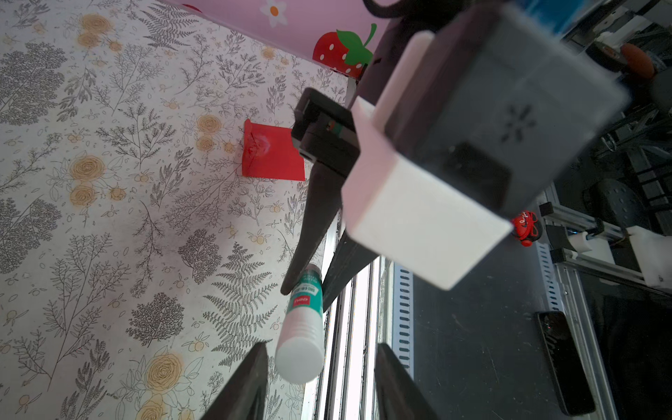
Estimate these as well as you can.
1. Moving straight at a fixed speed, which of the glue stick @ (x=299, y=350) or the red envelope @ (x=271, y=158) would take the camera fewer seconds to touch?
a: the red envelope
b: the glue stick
b
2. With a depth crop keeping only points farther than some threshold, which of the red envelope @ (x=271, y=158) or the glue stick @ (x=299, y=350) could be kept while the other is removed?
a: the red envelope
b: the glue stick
a
